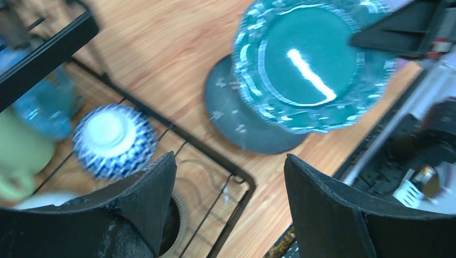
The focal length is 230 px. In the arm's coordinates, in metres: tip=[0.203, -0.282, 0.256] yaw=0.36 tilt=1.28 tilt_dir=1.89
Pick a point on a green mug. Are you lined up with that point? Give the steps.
Green mug: pixel (27, 149)
Spot straight below the gripper: (208, 196)
Gap right in the image ≈ -0.227 m
Gap up in the image ≈ 0.043 m
Image right, in the arm's axes = (cos(yaw), sin(yaw)) = (cos(0.36), sin(0.36)) = (0.936, 0.352)
Image up, in the arm's axes = (-sin(yaw), cos(yaw)) = (-0.352, 0.936)
Move = gap right × image right + gap up × image up = -0.227 × (0.936, 0.352) + 0.043 × (-0.352, 0.936) = (-0.228, -0.040) m
Goal = tip + move = (0.203, -0.282) + (-0.228, -0.040) = (-0.025, -0.322) m
Distance to move = √((-0.228)² + (-0.040)²) = 0.231 m
Lined up (within 0.02 m)? 0.231 ≥ 0.02, so no
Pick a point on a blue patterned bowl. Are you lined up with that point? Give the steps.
Blue patterned bowl: pixel (114, 138)
Spot straight below the gripper: (208, 196)
Gap right in the image ≈ -0.131 m
Gap up in the image ≈ 0.064 m
Image right, in the arm's axes = (cos(yaw), sin(yaw)) = (cos(0.36), sin(0.36)) = (0.936, 0.352)
Image up, in the arm's axes = (-sin(yaw), cos(yaw)) = (-0.352, 0.936)
Move = gap right × image right + gap up × image up = -0.131 × (0.936, 0.352) + 0.064 × (-0.352, 0.936) = (-0.145, 0.014) m
Goal = tip + move = (0.203, -0.282) + (-0.145, 0.014) = (0.058, -0.268) m
Distance to move = √((-0.145)² + 0.014²) = 0.146 m
Lined up (within 0.02 m)? 0.146 ≥ 0.02, so no
